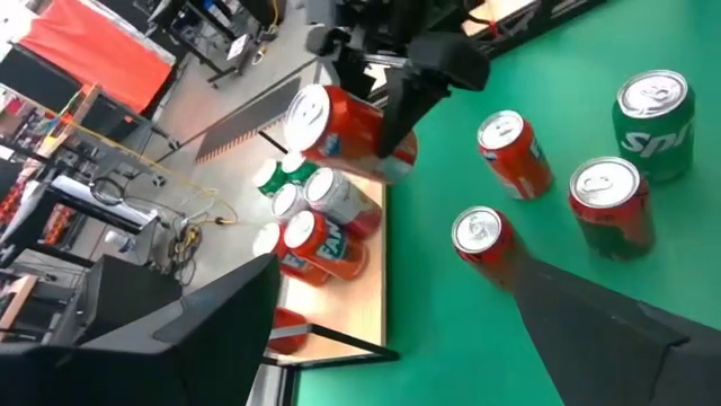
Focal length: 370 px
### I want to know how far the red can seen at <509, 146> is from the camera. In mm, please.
415 millimetres

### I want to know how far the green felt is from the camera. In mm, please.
441 millimetres

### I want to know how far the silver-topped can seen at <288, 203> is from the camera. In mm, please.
539 millimetres

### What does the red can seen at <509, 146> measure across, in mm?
57 millimetres

